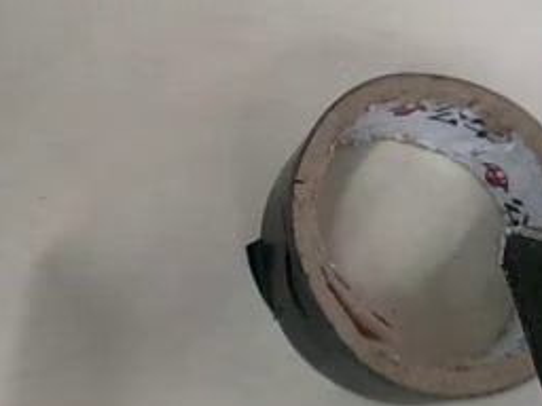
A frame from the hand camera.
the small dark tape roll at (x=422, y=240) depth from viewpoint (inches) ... 5.4
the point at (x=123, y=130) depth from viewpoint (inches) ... 5.2
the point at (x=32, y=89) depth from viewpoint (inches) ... 5.2
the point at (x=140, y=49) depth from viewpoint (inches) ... 5.3
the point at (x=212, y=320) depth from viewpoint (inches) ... 4.9
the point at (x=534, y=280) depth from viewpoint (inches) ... 4.0
